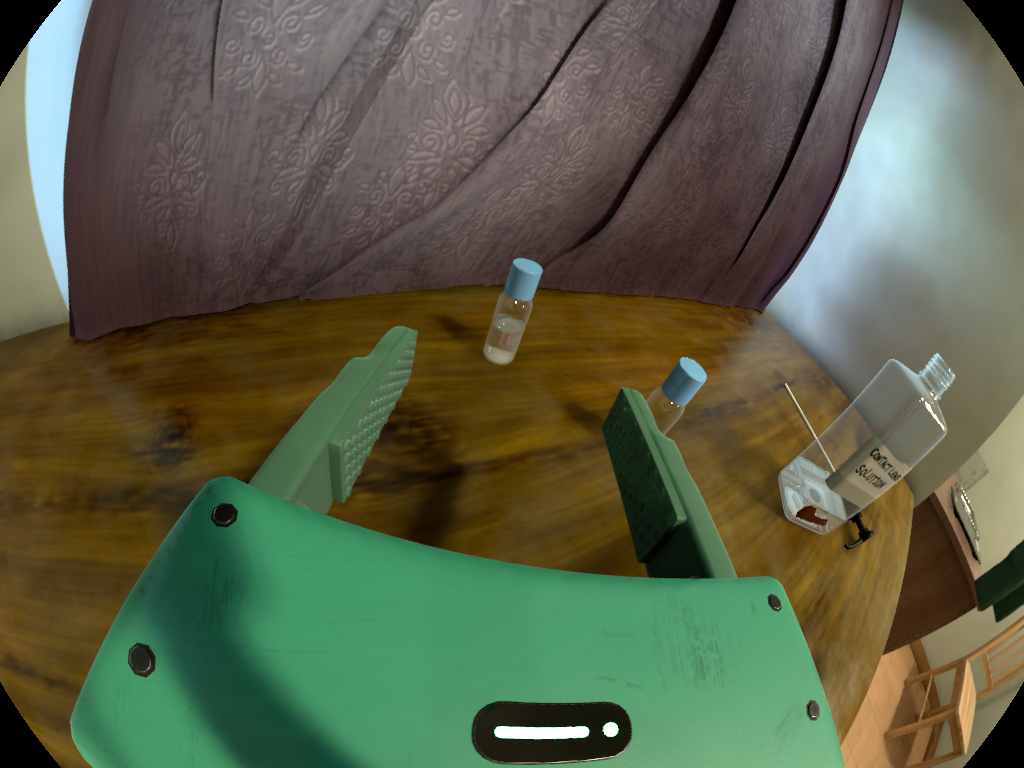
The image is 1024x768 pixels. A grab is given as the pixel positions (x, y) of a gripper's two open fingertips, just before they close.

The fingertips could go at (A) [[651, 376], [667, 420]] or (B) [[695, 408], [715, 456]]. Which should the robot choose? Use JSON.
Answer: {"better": "A", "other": "slips"}

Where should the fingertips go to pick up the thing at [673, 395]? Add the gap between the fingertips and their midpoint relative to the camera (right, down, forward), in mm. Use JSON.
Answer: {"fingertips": [[645, 380], [693, 419]], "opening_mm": 44, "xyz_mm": [111, 11, 235]}

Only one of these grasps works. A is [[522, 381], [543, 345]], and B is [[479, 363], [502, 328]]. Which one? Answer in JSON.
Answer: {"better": "B", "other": "misses"}

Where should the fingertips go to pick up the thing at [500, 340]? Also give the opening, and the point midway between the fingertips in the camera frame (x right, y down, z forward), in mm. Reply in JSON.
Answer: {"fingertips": [[474, 339], [527, 357]], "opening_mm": 48, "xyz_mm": [-10, -31, 305]}

